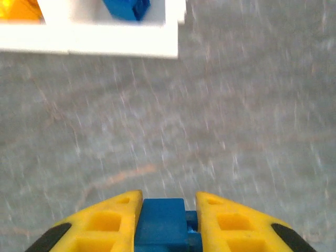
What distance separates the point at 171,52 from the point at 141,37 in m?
0.032

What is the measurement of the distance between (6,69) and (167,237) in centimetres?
30.6

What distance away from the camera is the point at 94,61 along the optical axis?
245mm

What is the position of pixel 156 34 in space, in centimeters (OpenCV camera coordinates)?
(-1.3, -8.4, 19.2)

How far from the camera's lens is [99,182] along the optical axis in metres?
0.221

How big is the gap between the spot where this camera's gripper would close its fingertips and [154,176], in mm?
123

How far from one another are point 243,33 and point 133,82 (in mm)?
133

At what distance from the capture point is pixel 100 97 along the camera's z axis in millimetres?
237

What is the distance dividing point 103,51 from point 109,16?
6.7 cm

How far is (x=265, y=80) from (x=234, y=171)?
0.099 meters

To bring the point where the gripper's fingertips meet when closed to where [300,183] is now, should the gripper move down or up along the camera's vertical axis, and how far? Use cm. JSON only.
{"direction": "down", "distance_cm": 2.1}

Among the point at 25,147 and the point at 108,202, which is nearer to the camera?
the point at 108,202

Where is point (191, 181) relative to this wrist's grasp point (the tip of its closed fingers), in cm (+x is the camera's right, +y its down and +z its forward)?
(2.2, 2.3, 11.4)

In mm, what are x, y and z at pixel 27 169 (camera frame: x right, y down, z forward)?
(-166, 53, 236)

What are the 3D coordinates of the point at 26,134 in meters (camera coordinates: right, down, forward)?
(-0.171, 0.012, 0.243)

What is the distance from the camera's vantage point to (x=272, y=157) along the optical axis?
20.0 cm

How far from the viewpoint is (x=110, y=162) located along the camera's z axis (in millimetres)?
223

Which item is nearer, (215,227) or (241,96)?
(215,227)

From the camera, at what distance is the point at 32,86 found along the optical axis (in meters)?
0.253

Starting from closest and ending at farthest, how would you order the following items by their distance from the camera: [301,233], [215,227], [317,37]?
[215,227]
[301,233]
[317,37]

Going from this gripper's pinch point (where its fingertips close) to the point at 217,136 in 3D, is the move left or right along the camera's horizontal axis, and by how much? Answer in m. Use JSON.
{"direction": "right", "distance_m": 0.048}

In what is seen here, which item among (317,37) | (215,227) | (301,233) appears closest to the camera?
(215,227)

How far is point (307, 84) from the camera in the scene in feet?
0.675

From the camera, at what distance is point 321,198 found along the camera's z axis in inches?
7.41

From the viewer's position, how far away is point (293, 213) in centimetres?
19.0

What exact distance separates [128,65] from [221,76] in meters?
0.107

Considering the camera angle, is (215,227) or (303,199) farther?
(303,199)
